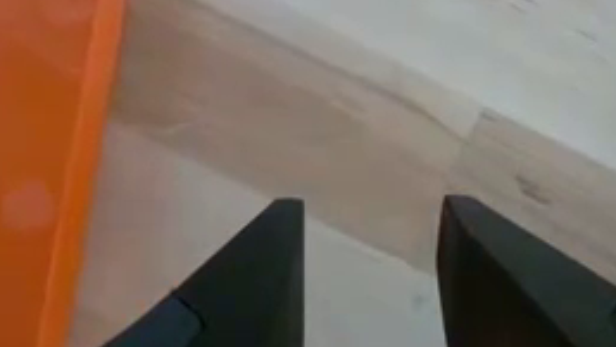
**Estimate depth: the spot at pixel (405, 155).
Options: 18.9 centimetres | 75.3 centimetres | 37.8 centimetres**
18.9 centimetres

**Along the viewing direction, how far away is the spot at pixel (200, 207)?
Options: 18.7 centimetres | 9.1 centimetres**
18.7 centimetres

**From this vantage point, how far off is the spot at pixel (417, 13)?
Options: 3.9 centimetres | 8.5 centimetres | 40.6 centimetres | 18.6 centimetres**
18.6 centimetres

**Give the 3D distance separating the spot at pixel (229, 205) and the spot at pixel (303, 29).
Options: 7.8 centimetres | 2.7 centimetres | 4.6 centimetres**
4.6 centimetres

